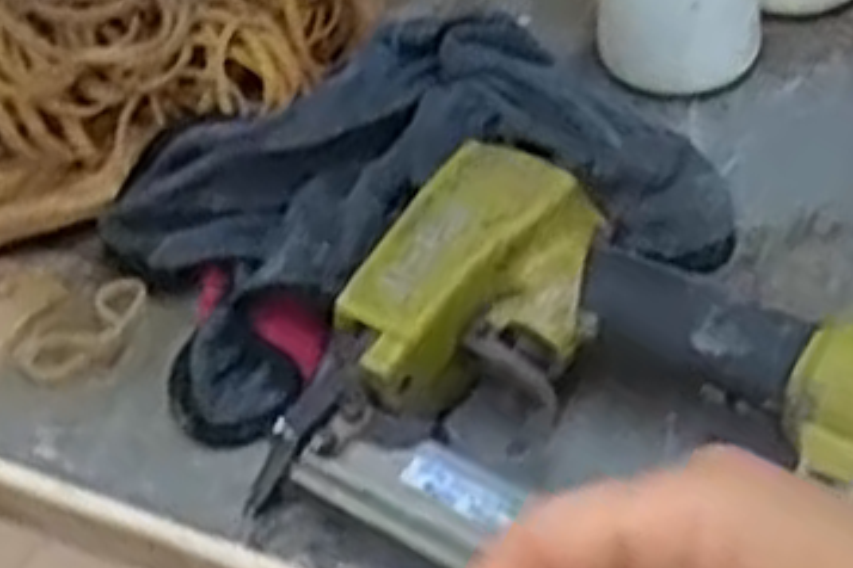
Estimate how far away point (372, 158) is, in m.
0.517
